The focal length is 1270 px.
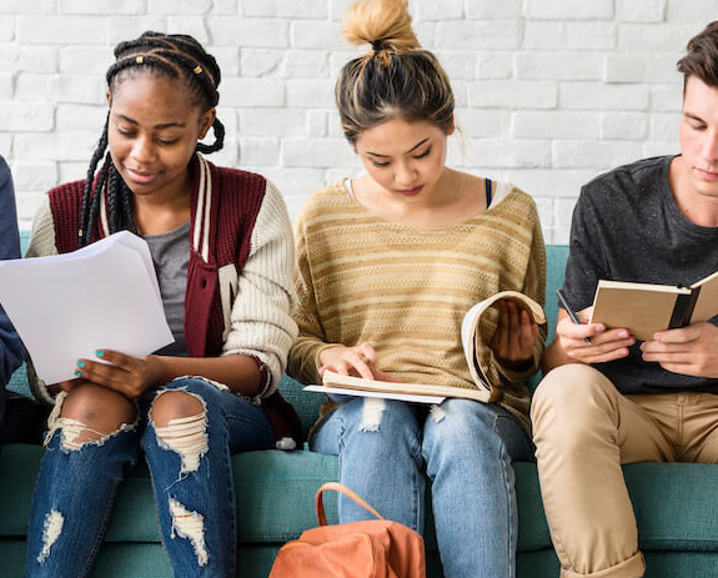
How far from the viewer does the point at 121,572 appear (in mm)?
1856

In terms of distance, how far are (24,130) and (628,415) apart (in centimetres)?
160

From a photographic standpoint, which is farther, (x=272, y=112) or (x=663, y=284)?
(x=272, y=112)

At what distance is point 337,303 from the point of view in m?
2.16

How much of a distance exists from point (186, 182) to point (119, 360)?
0.43 meters

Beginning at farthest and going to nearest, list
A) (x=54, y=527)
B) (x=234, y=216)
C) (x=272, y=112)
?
1. (x=272, y=112)
2. (x=234, y=216)
3. (x=54, y=527)

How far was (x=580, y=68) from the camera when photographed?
2.99 m

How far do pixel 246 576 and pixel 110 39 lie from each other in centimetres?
149

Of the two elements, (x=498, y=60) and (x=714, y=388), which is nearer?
(x=714, y=388)

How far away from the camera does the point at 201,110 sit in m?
2.07

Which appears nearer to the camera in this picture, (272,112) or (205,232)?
(205,232)

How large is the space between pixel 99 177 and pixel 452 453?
0.75 meters

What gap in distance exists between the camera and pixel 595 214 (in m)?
2.10

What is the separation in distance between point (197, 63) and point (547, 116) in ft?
3.83

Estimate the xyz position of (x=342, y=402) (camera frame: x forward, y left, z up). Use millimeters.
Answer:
(2012, 26, -180)

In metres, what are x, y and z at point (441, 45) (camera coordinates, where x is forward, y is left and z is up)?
(2.97, -0.19, 0.56)

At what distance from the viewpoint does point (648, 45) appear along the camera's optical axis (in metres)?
3.00

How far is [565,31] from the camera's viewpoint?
117 inches

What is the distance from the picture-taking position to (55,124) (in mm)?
2902

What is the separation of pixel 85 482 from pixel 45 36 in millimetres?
1435

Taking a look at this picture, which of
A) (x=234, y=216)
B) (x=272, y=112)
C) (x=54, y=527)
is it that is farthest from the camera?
(x=272, y=112)

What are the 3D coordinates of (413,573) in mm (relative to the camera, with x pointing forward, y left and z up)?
(1678, -72, -376)

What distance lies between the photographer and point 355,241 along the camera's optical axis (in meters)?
2.17
